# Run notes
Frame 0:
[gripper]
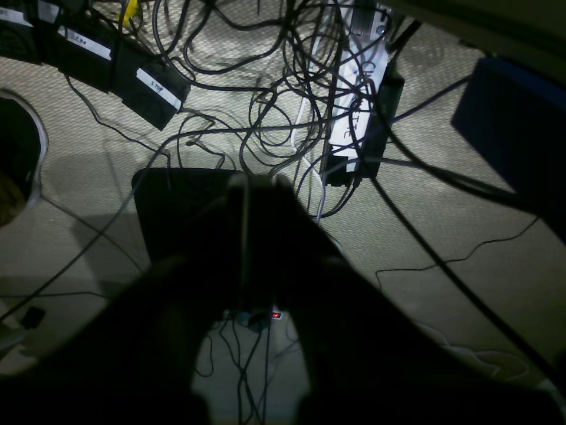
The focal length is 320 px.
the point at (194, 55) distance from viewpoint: 648 mm
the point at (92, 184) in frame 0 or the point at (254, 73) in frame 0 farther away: The point at (92, 184) in frame 0
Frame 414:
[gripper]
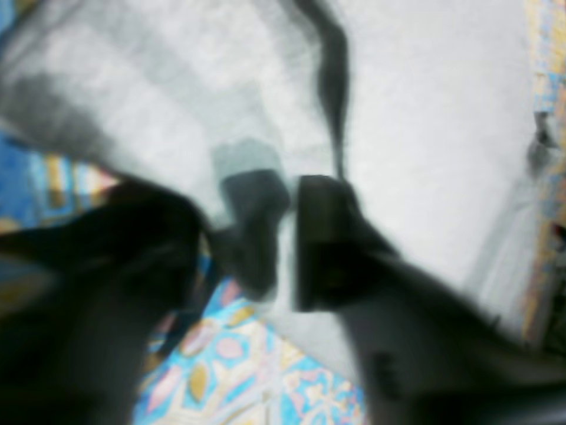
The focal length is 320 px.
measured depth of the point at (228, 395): 141 mm
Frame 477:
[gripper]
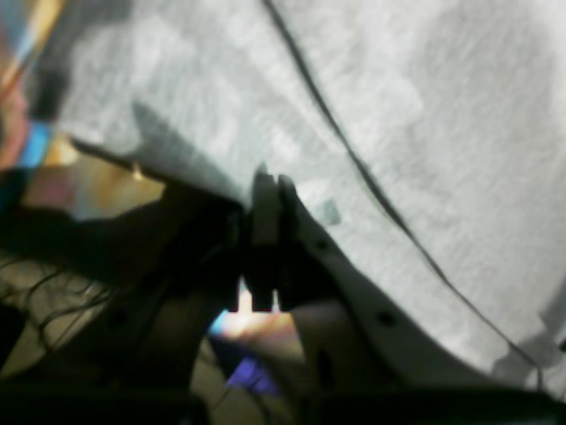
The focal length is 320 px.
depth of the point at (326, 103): 123 mm
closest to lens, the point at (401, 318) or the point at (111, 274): The point at (401, 318)
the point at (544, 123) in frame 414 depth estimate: 491 mm
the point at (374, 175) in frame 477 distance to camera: 148 mm
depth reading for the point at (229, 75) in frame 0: 673 mm
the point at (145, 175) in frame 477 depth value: 101 mm
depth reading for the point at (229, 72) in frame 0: 668 mm
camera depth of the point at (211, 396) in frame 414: 134 mm
